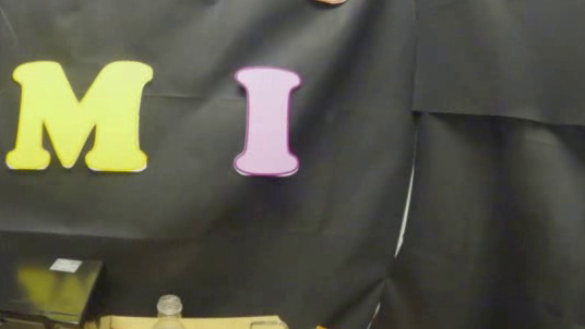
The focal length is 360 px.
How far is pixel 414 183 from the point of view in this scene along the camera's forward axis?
100.4cm

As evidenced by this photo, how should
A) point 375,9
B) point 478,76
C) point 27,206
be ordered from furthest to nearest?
point 375,9 → point 478,76 → point 27,206

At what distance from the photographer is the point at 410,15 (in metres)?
0.995

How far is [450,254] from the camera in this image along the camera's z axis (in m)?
0.835

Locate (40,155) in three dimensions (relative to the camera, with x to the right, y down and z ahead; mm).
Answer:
(-580, -42, 665)

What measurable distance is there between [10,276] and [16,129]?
16.97 inches

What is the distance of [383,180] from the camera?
3.225ft

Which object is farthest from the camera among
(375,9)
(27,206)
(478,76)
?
(375,9)

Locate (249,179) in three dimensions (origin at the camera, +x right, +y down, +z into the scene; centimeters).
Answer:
(-10.5, 4.1, 85.0)

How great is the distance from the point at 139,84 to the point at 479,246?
0.933 metres

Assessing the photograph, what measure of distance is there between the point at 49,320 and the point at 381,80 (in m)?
1.001

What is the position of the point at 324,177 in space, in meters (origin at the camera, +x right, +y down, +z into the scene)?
(0.086, 0.036, 0.921)

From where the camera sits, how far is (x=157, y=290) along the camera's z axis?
78.0 centimetres

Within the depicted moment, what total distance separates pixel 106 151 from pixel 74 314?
47.2 centimetres

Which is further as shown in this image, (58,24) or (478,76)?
(478,76)

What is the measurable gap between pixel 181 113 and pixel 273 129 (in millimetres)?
226

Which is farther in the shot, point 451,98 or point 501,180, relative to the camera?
point 451,98

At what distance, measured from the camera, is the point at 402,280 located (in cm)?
97.8

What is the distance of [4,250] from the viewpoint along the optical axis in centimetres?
59.9

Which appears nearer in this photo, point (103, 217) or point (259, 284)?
point (103, 217)

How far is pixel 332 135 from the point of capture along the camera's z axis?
92.6 cm

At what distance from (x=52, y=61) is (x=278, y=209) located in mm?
714

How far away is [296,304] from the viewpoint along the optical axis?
92.0cm
